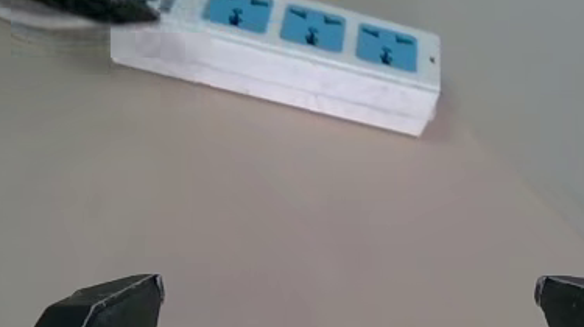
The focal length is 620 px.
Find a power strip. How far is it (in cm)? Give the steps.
Location: (232, 36)
Opposite edges: (162, 18), (440, 91)
Apparent size = √((440 − 162)² + (91 − 18)²) = 287 px
Actual size ≈ 15.1 cm
Distance from the camera = focal length × actual size ÷ apparent size = 620 × 15.1 ÷ 287 = 32.6 cm
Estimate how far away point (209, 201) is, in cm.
28.8
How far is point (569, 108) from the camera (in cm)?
40.8
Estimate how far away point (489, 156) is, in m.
0.362
